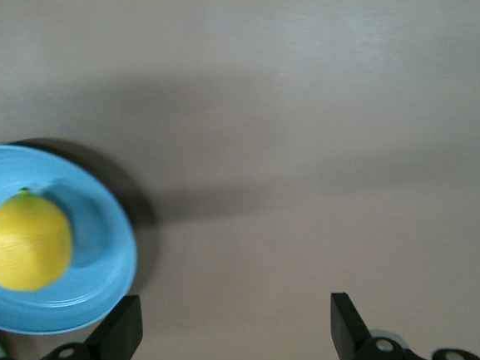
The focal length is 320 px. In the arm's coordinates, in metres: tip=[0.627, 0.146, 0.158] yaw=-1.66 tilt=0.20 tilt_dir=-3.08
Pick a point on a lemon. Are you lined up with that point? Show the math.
Lemon: at (27, 242)
Spot straight below the gripper: (240, 190)
Error right in the picture ≈ -0.171 m
Error up in the picture ≈ -0.018 m
Picture right, in the arm's axes = (cos(yaw), sin(yaw)) = (cos(-1.66), sin(-1.66)) = (-0.089, -0.996)
Picture up, in the arm's axes = (-sin(yaw), cos(yaw)) = (0.996, -0.089)
Move = error right * picture right + error up * picture up = -0.171 * (-0.089, -0.996) + (-0.018) * (0.996, -0.089) = (-0.003, 0.172) m
Goal = tip + move = (0.627, 0.146) + (-0.003, 0.172) = (0.624, 0.318) m
Length of the move = sqrt((-0.003)^2 + 0.172^2) = 0.172 m
Lined up (within 0.02 m)? 0.172 >= 0.02, so no
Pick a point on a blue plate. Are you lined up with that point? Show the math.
Blue plate: at (98, 254)
Spot straight below the gripper: (240, 190)
Error right in the picture ≈ -0.144 m
Error up in the picture ≈ -0.062 m
Picture right, in the arm's axes = (cos(yaw), sin(yaw)) = (cos(-1.66), sin(-1.66)) = (-0.089, -0.996)
Picture up, in the arm's axes = (-sin(yaw), cos(yaw)) = (0.996, -0.089)
Move = error right * picture right + error up * picture up = -0.144 * (-0.089, -0.996) + (-0.062) * (0.996, -0.089) = (-0.049, 0.149) m
Goal = tip + move = (0.627, 0.146) + (-0.049, 0.149) = (0.578, 0.295) m
Length of the move = sqrt((-0.049)^2 + 0.149^2) = 0.157 m
Lined up (within 0.02 m)? 0.157 >= 0.02, so no
